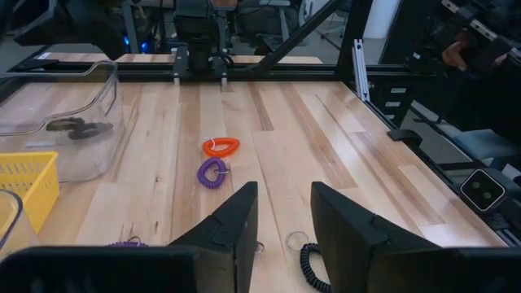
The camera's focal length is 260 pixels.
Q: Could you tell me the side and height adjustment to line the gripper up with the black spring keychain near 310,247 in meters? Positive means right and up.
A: [+0.043, -0.149]
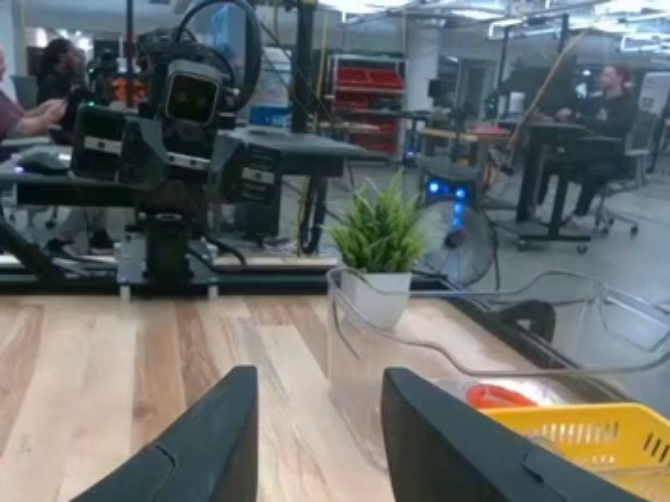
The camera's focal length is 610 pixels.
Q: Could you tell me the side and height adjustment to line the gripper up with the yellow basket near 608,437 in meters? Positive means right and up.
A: [+0.224, -0.187]
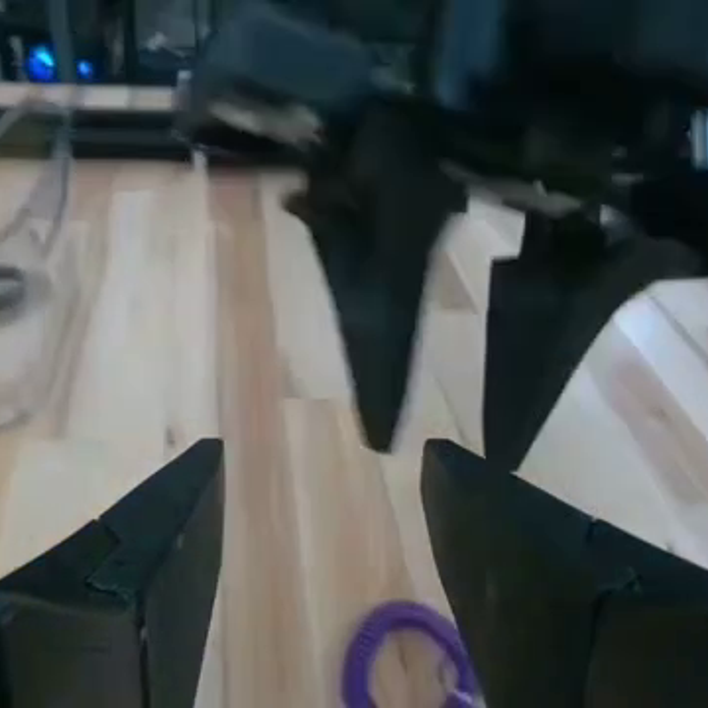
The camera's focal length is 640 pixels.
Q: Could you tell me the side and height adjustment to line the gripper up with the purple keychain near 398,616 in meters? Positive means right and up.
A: [+0.040, -0.126]
